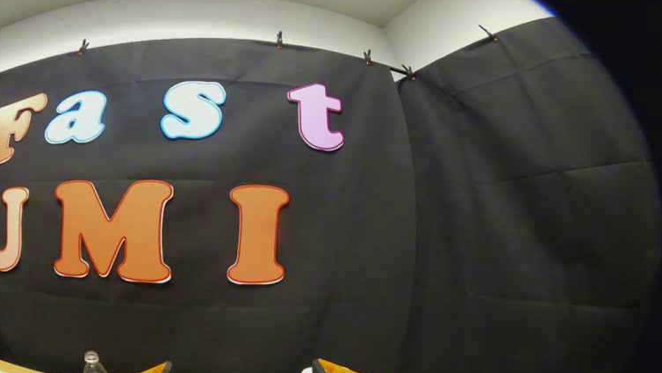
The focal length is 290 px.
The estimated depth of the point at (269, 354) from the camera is 0.639 metres.
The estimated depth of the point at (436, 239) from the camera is 0.915 metres.
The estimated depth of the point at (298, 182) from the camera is 0.790 metres.
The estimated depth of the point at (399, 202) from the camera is 0.935 metres.
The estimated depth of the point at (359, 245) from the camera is 0.830 metres.
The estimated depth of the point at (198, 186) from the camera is 0.664 metres.
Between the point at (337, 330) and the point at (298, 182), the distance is 0.504 metres.
